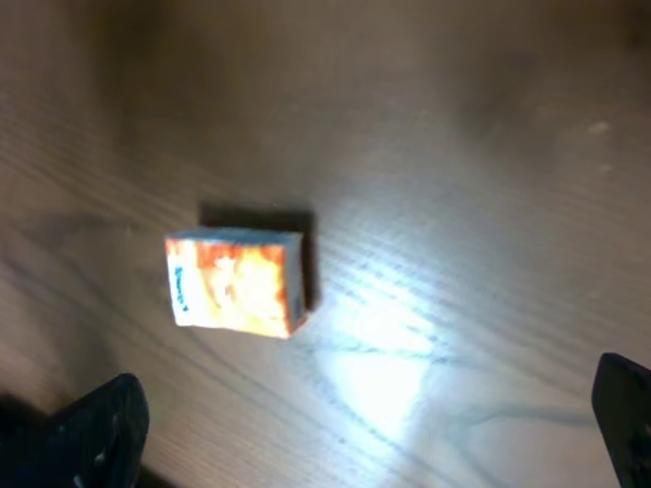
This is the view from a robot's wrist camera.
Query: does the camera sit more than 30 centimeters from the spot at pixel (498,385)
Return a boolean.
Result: false
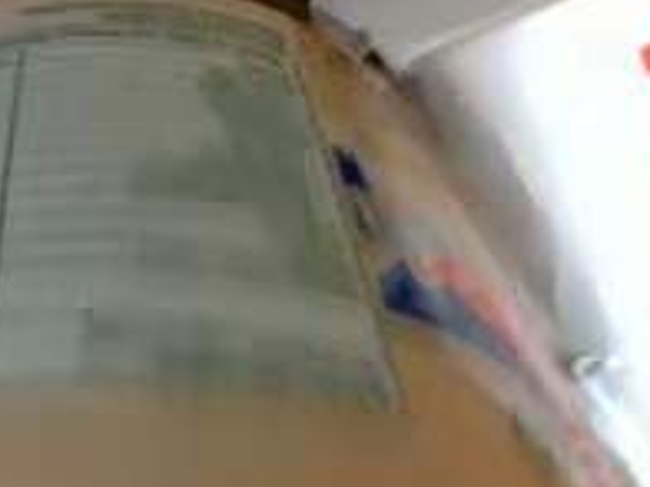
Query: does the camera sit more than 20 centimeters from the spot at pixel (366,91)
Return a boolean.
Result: false
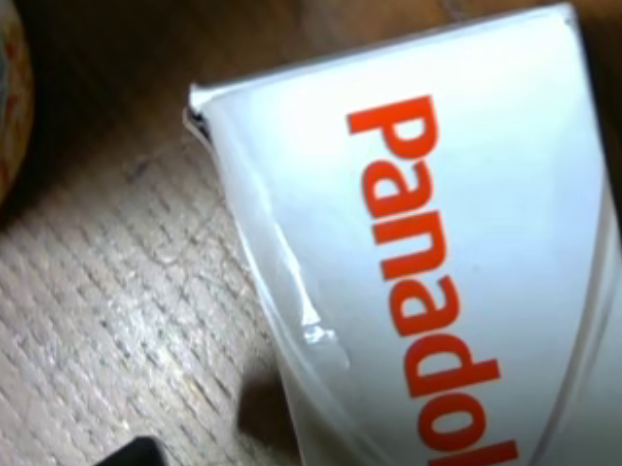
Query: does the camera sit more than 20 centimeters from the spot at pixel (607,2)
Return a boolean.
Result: false
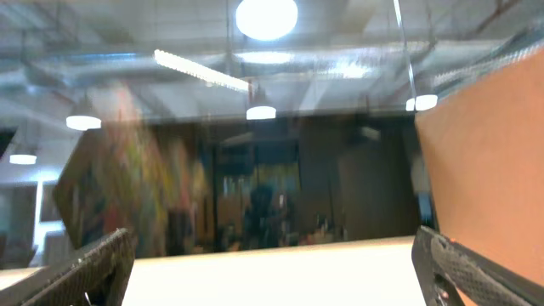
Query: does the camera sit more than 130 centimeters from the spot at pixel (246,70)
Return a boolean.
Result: true
